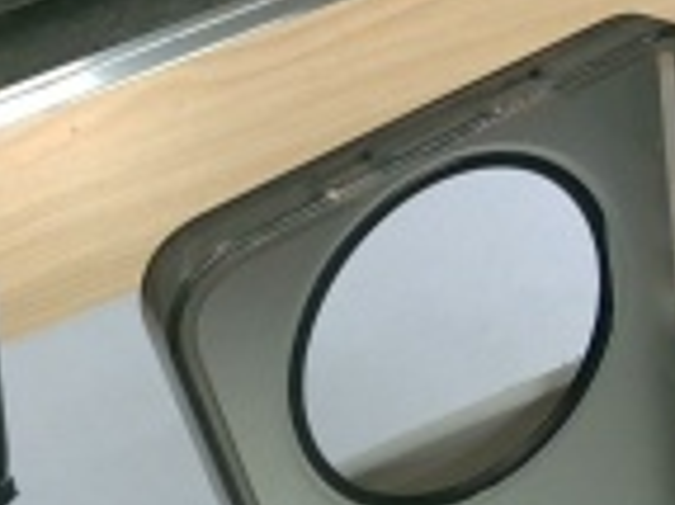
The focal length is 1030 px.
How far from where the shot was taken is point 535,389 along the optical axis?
0.507 ft

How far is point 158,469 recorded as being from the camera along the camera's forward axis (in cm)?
26.3

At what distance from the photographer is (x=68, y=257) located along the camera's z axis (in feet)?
1.073

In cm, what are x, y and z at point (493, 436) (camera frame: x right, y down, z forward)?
(2.3, 2.7, 15.2)

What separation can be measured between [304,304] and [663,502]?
0.268 ft

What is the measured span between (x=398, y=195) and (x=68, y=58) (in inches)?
49.34

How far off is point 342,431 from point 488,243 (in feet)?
0.235

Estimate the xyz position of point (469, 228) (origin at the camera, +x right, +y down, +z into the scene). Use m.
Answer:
(0.038, -0.007, 0.296)

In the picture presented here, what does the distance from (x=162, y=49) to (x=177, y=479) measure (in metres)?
1.102

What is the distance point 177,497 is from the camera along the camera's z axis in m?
0.259

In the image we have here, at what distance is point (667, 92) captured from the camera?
0.134 m

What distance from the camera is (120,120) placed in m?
0.360

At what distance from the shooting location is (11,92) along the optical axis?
4.159 feet

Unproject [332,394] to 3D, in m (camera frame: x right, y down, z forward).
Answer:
(-0.001, 0.037, 0.267)

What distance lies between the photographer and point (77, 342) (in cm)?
28.7

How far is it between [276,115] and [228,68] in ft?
0.098

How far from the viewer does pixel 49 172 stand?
1.143 ft
